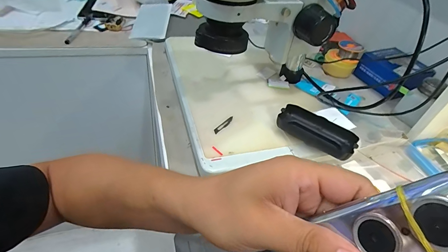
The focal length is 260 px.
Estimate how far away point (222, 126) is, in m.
0.381
